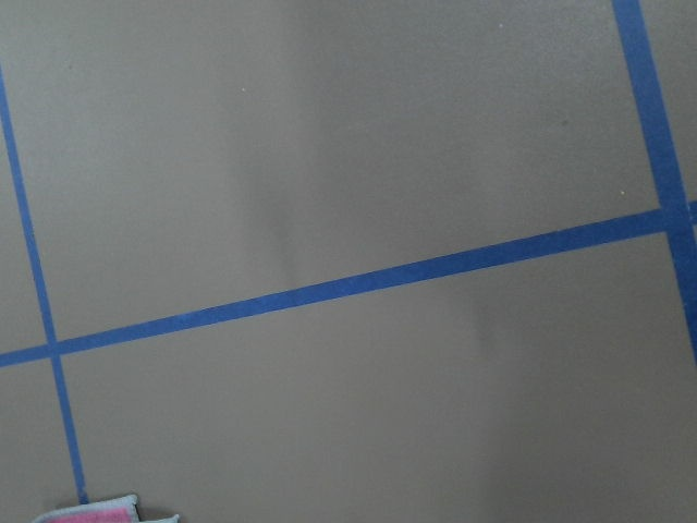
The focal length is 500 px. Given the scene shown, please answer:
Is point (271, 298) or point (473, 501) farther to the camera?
point (271, 298)

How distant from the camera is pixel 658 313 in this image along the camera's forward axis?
8.57 inches

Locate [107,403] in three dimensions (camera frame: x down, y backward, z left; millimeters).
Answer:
(99, -346, 166)

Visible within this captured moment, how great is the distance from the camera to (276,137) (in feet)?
0.938

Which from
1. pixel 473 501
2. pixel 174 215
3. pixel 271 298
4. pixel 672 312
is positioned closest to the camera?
pixel 672 312

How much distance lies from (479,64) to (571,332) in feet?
0.438

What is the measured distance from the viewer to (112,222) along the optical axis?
0.337 meters

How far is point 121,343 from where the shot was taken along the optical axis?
33.9 cm

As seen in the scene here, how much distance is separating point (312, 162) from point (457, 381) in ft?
0.459

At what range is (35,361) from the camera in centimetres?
37.3

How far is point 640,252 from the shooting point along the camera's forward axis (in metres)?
0.219

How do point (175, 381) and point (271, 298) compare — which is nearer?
point (271, 298)

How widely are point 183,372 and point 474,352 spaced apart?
18.3 centimetres

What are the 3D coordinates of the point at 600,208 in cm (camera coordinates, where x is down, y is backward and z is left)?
(-2.3, -22.4, -11.2)

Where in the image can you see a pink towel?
[87,512]

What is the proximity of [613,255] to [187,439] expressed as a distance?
0.878 feet

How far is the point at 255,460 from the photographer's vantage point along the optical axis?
0.991 ft

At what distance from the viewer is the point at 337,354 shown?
278mm
